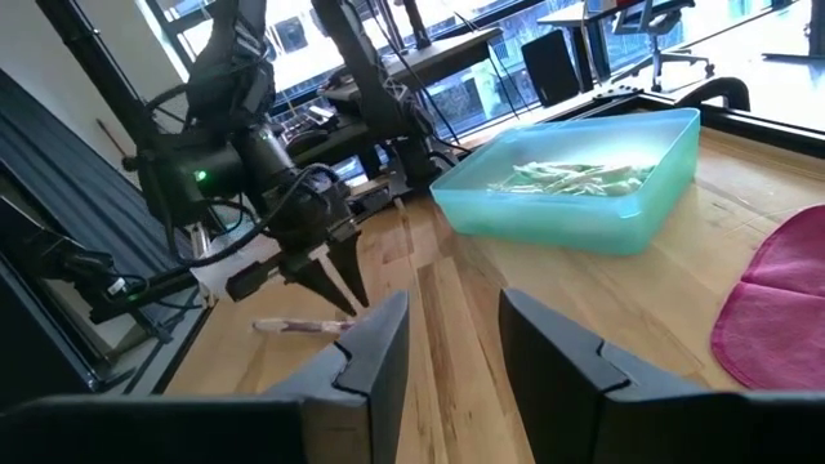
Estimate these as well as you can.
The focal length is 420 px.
If only the left half of the picture were kept, would the part of the magenta cloth @ (768, 329) be cropped out?
Answer: Yes.
Relative to the teal bin @ (602, 224), is the camera's pointing error a rightward one?
Answer: No.
